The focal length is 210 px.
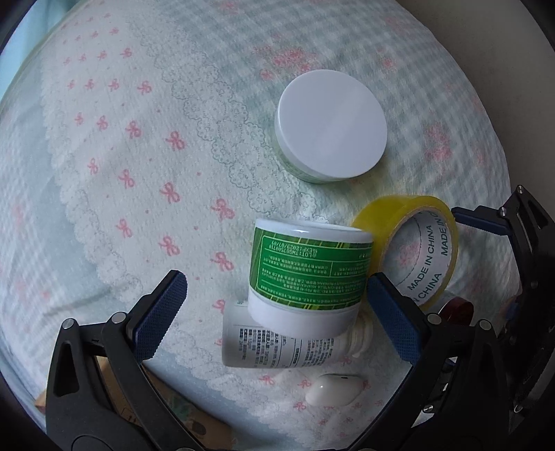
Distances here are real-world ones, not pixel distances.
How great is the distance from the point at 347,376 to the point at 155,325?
0.624ft

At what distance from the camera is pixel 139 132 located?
12.8 cm

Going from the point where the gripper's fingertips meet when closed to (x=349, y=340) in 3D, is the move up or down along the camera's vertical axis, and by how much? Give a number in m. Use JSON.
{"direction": "down", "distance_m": 0.051}

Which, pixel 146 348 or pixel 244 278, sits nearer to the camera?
pixel 146 348

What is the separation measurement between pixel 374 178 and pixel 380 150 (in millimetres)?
44

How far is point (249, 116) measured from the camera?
0.139 metres

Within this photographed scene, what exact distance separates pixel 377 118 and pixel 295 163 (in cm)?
5.9

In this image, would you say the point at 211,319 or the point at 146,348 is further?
the point at 211,319

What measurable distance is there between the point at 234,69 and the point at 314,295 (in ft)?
0.527

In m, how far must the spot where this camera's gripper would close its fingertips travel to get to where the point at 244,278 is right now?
0.030

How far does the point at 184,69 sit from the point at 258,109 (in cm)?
7.2

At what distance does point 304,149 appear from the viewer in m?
0.107

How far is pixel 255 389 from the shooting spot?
154 millimetres

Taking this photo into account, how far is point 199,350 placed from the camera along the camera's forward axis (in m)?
0.146

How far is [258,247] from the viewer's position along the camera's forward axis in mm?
104

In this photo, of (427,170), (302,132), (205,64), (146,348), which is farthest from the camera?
(427,170)

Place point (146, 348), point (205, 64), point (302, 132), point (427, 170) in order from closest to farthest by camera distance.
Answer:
point (146, 348) → point (302, 132) → point (205, 64) → point (427, 170)

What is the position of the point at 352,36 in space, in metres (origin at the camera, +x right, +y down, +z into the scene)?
(0.071, -0.166, 0.142)

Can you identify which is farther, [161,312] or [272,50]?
[272,50]

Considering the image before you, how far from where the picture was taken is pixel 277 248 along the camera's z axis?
0.311 ft

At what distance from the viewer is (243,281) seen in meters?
0.146

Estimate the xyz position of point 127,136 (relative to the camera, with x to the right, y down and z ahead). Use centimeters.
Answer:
(-11.5, -5.8, 12.7)

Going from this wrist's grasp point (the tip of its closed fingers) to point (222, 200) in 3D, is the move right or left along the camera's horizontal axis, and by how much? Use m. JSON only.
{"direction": "left", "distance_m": 0.037}

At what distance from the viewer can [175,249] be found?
5.41 inches

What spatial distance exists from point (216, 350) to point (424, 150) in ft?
0.829

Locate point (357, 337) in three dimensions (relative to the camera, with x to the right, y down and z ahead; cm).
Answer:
(5.5, 8.6, 12.2)

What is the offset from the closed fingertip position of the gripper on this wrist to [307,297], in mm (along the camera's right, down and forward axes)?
(13, 3, -42)
